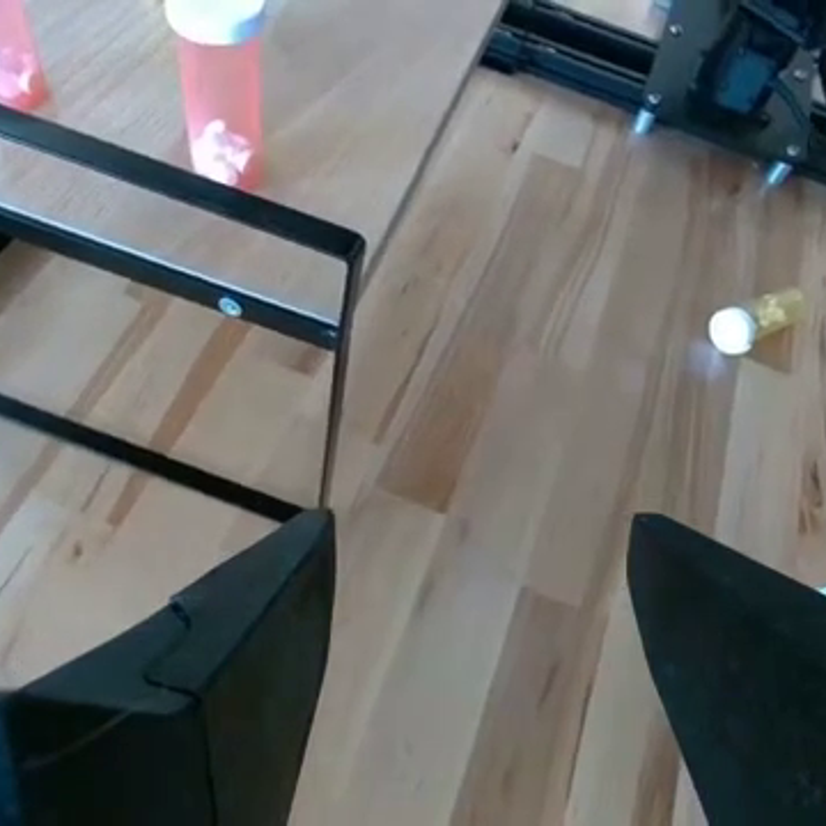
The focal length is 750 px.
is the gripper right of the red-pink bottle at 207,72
yes

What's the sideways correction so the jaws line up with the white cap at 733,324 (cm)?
right by 16.8 centimetres

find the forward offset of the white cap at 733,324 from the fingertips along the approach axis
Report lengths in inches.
around 13.2 inches

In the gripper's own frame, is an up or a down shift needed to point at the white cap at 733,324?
down

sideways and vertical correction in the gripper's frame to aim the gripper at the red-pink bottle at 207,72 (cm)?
left by 7.4 centimetres / up by 7.7 centimetres

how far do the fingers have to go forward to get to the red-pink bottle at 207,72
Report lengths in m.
around 0.136 metres

